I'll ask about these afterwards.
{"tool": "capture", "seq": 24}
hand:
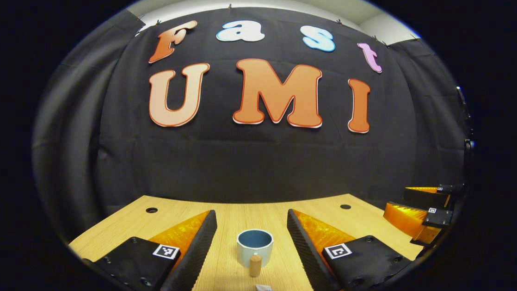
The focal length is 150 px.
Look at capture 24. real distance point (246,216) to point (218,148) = 0.351 metres.
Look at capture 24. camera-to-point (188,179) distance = 0.641 metres.
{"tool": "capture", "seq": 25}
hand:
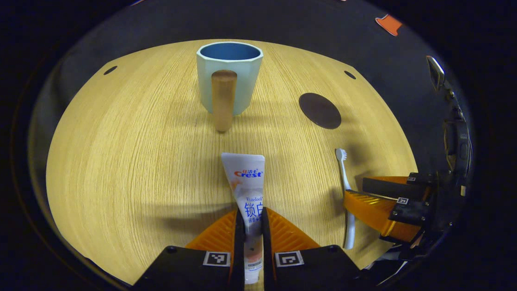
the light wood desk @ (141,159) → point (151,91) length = 0.168 metres.
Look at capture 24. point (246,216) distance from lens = 0.532 metres.
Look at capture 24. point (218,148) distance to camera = 0.635 metres.
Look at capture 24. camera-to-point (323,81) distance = 0.628 metres.
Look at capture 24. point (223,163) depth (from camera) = 0.644 metres.
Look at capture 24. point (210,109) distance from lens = 0.614 metres.
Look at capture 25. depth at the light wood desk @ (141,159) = 0.154 metres.
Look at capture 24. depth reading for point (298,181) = 0.675 metres.
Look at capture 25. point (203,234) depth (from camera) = 0.090 metres.
